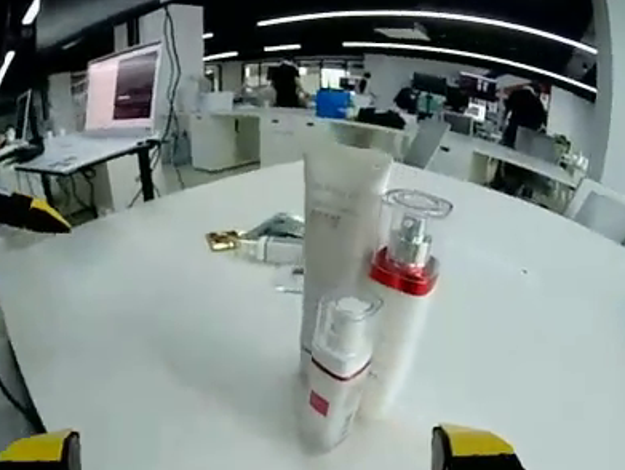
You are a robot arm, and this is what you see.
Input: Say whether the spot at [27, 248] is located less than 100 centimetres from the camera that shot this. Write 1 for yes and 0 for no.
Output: 1
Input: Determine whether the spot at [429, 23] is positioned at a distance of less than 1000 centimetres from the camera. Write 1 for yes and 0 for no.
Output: 1
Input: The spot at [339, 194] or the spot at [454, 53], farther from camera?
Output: The spot at [454, 53]
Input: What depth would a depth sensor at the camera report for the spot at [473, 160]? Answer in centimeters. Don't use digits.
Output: Two hundred twenty-seven centimetres
